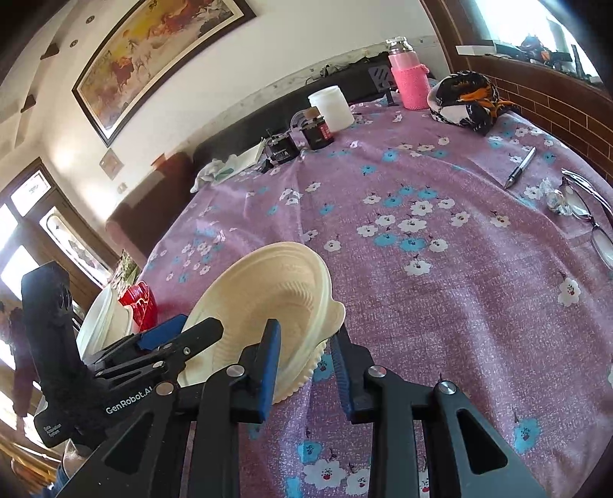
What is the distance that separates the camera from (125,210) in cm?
114.6

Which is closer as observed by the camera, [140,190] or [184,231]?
[184,231]

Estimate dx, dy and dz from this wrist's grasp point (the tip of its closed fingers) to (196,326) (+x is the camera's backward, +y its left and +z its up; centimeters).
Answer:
(-2.5, 7.8, -0.8)

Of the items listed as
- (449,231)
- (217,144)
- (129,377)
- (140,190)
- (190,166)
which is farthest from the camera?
(190,166)

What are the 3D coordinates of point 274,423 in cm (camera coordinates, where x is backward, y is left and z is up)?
(-13.9, 2.0, -11.3)

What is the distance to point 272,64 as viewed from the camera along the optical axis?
4.097ft

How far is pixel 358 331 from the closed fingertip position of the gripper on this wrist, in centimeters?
5.8

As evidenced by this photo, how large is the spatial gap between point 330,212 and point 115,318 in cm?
30.9

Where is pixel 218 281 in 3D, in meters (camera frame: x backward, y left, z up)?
(-0.210, 0.079, -0.016)

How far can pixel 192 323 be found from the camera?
19.2cm

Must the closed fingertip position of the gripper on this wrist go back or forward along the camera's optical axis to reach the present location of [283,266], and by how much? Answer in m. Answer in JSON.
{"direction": "forward", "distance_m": 0.062}

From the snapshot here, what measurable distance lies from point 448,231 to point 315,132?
1.244ft

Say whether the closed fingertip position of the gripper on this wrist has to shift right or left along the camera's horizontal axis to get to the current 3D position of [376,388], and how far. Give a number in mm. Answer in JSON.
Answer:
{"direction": "right", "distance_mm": 24}

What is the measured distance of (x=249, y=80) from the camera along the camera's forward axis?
134.2 cm

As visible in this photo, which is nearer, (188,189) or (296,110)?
(296,110)

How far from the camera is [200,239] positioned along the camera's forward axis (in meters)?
0.43

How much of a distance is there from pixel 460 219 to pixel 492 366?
0.14 meters

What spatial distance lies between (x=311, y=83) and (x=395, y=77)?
123.8 centimetres

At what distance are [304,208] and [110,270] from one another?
3.58 meters

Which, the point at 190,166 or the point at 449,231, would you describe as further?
the point at 190,166

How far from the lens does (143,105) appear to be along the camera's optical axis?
1.38 meters

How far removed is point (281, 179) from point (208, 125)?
5.651 ft

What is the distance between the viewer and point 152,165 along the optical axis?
5.051ft

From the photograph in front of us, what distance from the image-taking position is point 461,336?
0.410ft

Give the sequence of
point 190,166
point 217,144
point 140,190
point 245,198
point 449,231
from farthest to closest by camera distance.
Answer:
point 190,166 > point 217,144 > point 140,190 > point 245,198 > point 449,231

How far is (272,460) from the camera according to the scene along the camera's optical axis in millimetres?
117

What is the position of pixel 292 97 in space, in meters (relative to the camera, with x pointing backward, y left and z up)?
(-1.316, 0.073, 1.142)
